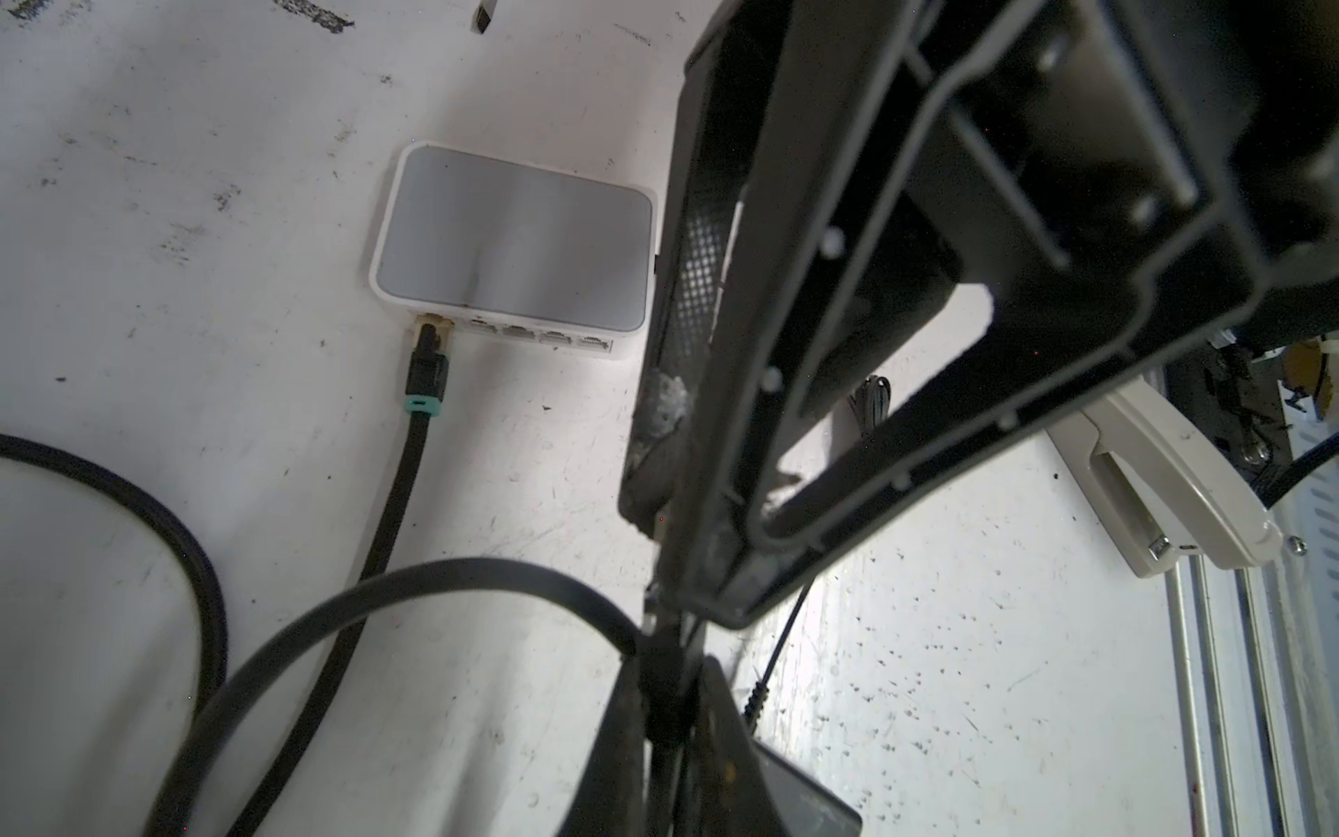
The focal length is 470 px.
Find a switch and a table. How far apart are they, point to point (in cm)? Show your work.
Switch: pixel (515, 239), depth ≈ 18.5 cm
Table: pixel (182, 217), depth ≈ 18.1 cm
Gap in the image plane ≈ 12.8 cm
Depth gap = 18.5 - 18.1 = 0.4 cm
Total distance = √(gap in the image plane² + depth gap²) = √(12.8² + 0.4²) = 12.8 cm
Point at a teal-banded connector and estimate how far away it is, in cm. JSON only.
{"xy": [427, 363], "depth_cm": 17.3}
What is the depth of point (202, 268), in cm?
17.8
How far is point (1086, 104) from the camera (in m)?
0.047
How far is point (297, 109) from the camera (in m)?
0.204
